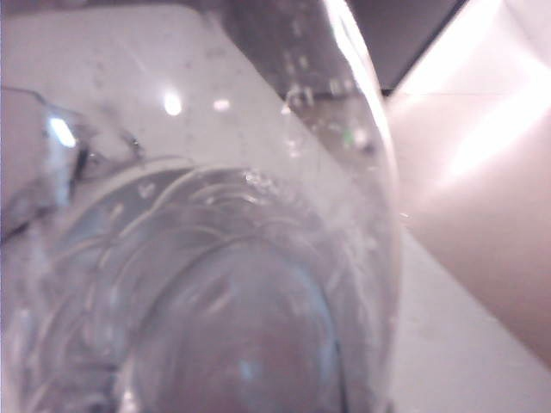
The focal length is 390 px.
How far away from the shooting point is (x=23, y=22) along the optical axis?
33.0 centimetres

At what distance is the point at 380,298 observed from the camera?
31.8 centimetres

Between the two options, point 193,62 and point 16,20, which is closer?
point 16,20

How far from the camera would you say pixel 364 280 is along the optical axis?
1.054ft

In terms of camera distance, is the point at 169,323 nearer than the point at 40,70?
Yes

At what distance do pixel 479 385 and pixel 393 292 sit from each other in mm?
98

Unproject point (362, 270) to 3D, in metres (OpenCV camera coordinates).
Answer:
(0.068, 0.054, 0.325)

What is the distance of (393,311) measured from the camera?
31.9 cm

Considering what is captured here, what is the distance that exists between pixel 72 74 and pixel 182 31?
146 mm

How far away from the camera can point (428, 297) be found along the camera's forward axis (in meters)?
0.35

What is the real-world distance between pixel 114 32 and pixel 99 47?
3.2cm

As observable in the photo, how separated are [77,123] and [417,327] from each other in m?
0.31

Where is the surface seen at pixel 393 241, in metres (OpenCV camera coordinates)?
(0.103, 0.033, 0.359)

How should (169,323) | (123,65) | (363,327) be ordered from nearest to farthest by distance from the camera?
(169,323) → (363,327) → (123,65)

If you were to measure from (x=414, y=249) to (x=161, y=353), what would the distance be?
0.841ft

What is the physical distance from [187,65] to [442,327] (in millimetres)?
341

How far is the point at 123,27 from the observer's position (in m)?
0.39

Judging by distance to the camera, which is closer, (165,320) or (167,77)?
(165,320)

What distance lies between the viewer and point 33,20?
337 millimetres

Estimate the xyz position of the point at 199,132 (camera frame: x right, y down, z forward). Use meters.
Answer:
(-0.071, -0.063, 0.341)

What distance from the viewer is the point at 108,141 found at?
29.4cm

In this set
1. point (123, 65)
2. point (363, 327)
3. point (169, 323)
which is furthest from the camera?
point (123, 65)

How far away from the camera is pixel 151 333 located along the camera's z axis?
0.23 metres
